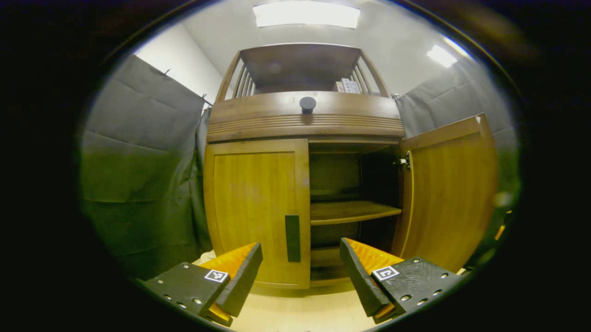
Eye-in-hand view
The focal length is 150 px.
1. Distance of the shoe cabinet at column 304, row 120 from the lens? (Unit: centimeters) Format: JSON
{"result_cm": 38.9}
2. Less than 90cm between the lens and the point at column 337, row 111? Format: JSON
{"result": true}
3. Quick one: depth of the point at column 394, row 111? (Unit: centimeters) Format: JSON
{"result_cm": 37.3}
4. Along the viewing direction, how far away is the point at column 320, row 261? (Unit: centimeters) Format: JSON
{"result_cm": 53.0}
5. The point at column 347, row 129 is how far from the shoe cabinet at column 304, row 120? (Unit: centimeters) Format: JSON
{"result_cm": 12.1}
